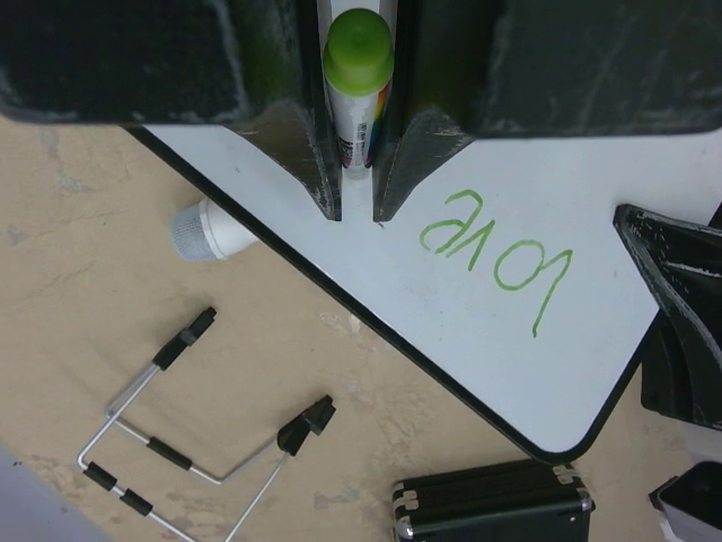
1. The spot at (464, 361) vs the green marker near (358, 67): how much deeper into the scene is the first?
5.4 inches
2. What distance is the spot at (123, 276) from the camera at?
15.0 inches
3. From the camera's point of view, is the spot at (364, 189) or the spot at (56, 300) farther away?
The spot at (56, 300)
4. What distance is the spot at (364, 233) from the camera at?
8.0 inches
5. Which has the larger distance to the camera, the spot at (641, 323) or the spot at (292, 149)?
The spot at (641, 323)
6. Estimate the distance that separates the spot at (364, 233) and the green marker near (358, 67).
5.1 inches
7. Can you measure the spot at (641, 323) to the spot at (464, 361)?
4.0 inches
